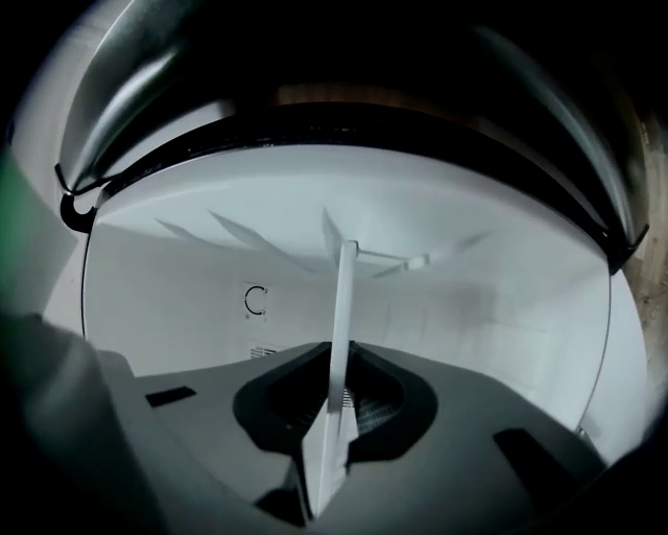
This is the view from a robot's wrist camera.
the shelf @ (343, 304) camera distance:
8.4 cm.
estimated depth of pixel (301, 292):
22.4 cm.
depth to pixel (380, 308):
21.6 cm.
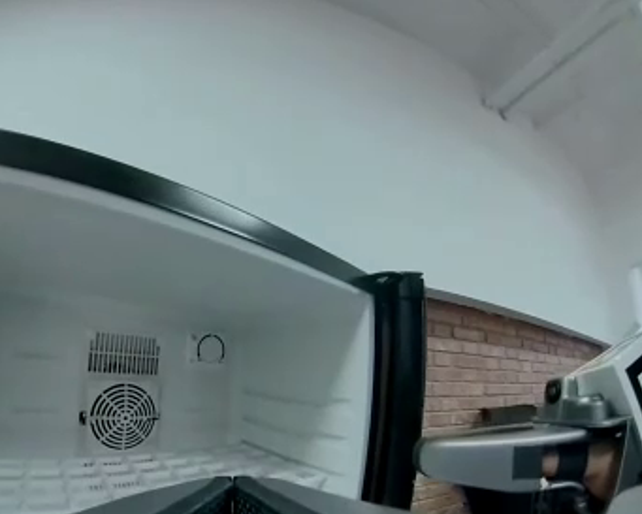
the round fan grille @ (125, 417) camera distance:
22.7 cm.
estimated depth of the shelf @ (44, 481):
10.7 cm.
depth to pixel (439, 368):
107.8 cm.
